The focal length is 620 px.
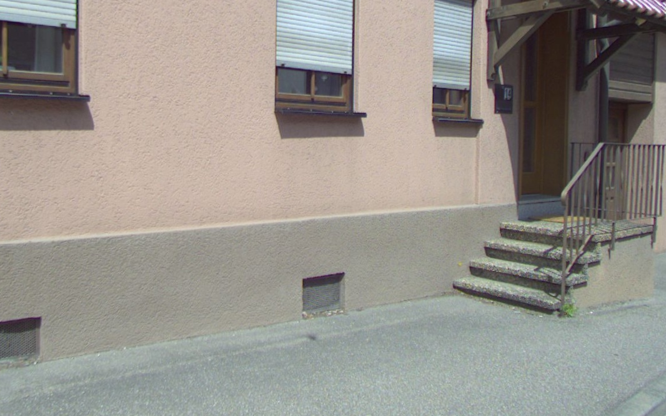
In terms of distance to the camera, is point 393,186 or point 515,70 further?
point 515,70

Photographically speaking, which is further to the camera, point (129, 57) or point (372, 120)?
point (372, 120)

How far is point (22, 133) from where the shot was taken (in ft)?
11.4

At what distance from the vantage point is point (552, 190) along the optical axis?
319 inches

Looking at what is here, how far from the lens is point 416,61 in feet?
19.4

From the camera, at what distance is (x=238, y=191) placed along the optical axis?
4.63 m

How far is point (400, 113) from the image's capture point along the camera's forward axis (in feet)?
19.1

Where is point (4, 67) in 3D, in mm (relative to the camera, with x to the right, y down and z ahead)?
(-1972, -813, 3433)

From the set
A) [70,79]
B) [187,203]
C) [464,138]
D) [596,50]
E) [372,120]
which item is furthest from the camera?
[596,50]

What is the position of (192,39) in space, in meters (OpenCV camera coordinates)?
(-0.98, -1.14, 4.23)

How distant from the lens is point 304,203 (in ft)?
16.7

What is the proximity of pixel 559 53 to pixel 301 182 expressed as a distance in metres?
4.37

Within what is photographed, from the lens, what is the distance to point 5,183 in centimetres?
344

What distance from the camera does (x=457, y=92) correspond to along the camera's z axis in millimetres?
6815

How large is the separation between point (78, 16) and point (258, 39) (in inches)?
56.2

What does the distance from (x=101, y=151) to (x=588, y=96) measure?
6.45 metres

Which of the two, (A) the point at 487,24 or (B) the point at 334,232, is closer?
(B) the point at 334,232

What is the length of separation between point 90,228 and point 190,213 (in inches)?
29.7

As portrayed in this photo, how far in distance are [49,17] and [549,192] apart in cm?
625

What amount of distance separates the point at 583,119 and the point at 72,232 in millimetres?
6416

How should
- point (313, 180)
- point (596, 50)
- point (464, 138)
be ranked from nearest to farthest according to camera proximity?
1. point (313, 180)
2. point (464, 138)
3. point (596, 50)

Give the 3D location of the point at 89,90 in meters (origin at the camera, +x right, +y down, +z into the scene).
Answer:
(-1.55, -0.72, 3.74)

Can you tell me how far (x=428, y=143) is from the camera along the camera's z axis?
6123 millimetres
